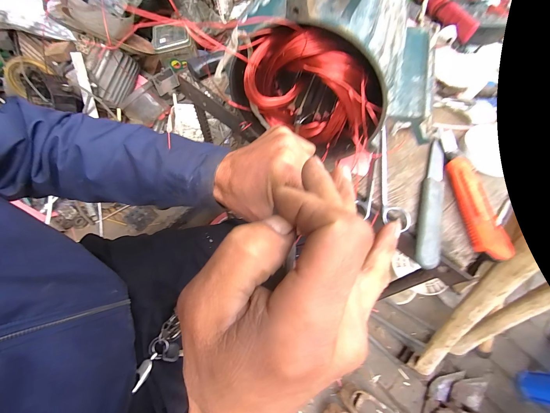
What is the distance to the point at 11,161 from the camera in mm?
232

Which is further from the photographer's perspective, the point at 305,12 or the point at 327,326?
the point at 305,12

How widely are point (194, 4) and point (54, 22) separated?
43.3 cm

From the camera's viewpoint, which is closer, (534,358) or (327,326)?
(327,326)

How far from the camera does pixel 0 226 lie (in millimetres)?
212

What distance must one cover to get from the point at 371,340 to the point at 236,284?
106.1 cm

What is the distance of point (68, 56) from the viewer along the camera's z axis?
748mm

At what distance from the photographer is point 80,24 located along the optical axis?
0.690 m

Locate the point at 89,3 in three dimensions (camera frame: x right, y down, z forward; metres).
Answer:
(-0.523, -0.571, 0.678)

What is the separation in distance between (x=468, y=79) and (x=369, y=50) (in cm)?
32.9

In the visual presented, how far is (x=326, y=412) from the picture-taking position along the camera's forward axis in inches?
31.83

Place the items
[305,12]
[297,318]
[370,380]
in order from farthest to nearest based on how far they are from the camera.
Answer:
1. [370,380]
2. [305,12]
3. [297,318]

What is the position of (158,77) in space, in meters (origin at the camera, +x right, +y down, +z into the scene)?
(-0.391, -0.433, 0.809)

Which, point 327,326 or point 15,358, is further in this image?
point 15,358

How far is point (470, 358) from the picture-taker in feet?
3.107

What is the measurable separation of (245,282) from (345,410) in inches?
39.20

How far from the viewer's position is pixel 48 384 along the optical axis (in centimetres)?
19.2

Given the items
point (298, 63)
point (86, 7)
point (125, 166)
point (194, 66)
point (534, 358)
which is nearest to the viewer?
point (298, 63)

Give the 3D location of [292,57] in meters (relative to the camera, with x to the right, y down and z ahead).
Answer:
(0.015, -0.130, 0.210)

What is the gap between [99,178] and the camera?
0.248 metres

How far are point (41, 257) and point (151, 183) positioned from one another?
13.2 centimetres

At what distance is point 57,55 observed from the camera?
0.735 metres

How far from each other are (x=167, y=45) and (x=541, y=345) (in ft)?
6.084
